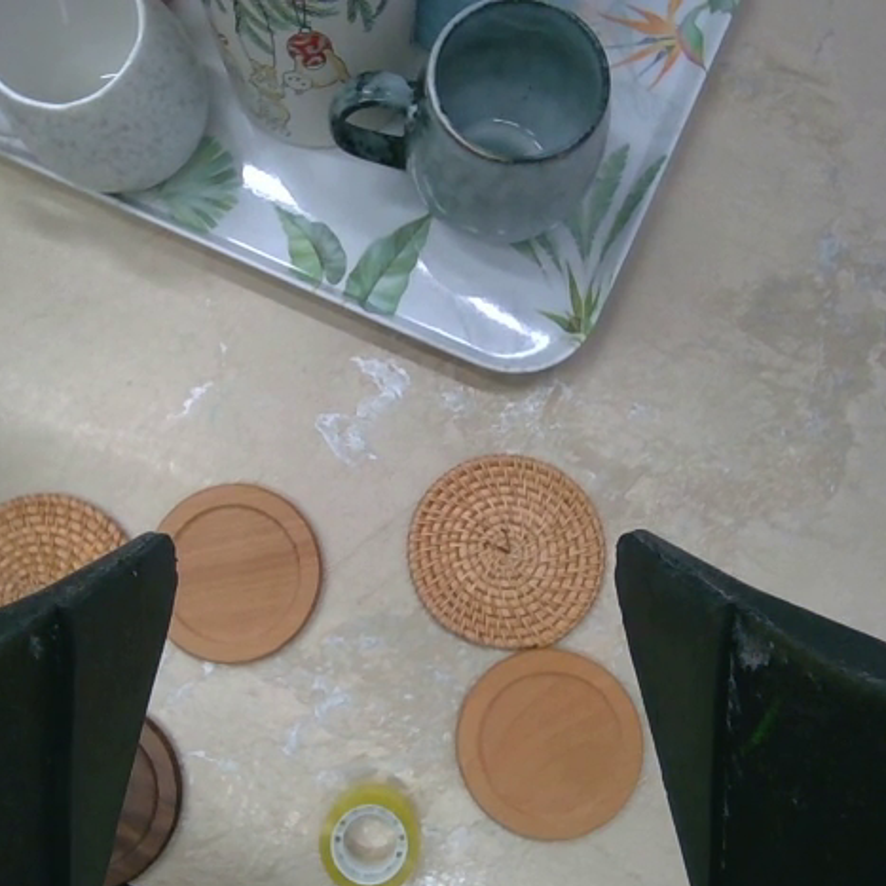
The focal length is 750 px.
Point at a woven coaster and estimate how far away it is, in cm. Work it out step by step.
Pixel: (507, 549)
Endpoints: (408, 552), (604, 552)
Size in pixels = 604 − 408 = 196 px
True size ≈ 9.9 cm
Depth = focal length × true size / size in pixels = 750 × 9.9 / 196 = 37.9 cm
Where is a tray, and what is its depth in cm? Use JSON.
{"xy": [276, 207], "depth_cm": 40.4}
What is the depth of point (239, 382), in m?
0.397
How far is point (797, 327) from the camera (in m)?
0.396
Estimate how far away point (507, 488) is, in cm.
38.4
